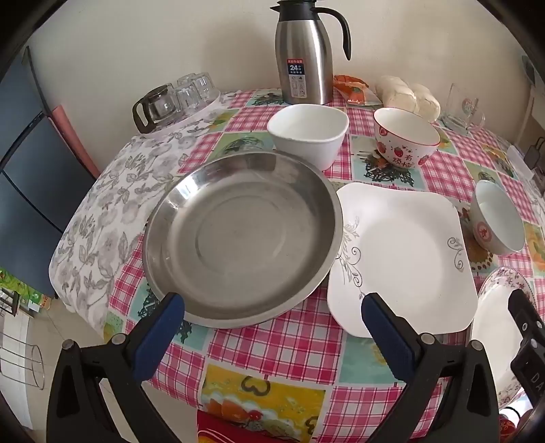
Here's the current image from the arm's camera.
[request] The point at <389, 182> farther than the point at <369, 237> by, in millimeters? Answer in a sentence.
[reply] The camera's distance to the point at <389, 182> is greater than its distance to the point at <369, 237> by 43 millimetres.
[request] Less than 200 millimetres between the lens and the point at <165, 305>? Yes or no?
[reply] Yes
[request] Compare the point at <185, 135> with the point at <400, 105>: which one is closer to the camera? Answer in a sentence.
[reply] Of the point at <185, 135> and the point at <400, 105>, the shallower in depth is the point at <400, 105>.
